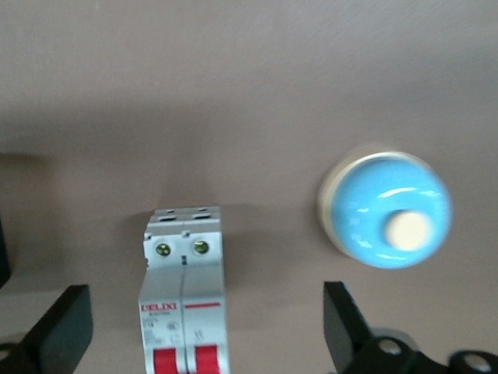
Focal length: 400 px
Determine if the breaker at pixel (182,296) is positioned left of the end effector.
Yes.
